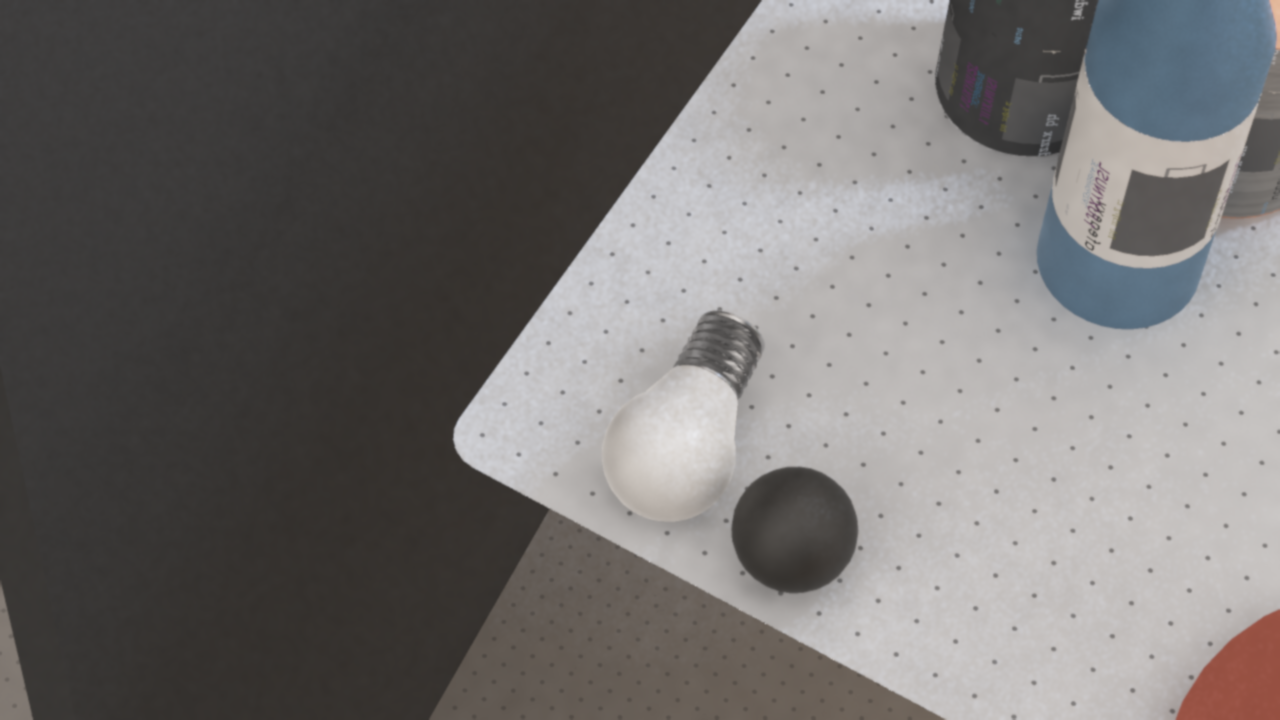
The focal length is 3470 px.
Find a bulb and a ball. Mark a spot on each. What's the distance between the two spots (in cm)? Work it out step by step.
Bulb: at (684, 424), depth ~ 116.1 cm
Ball: at (794, 529), depth ~ 114.7 cm
Gap in the image plane ~ 5.0 cm
Depth gap = 116.1 - 114.7 = 1.4 cm
Distance = sqrt(gap in the image plane**2 + depth gap**2) = sqrt(5.0**2 + 1.4**2) = 5.2 cm
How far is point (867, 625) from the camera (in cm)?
117.5
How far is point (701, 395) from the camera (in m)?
1.174
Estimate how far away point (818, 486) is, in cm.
115.6
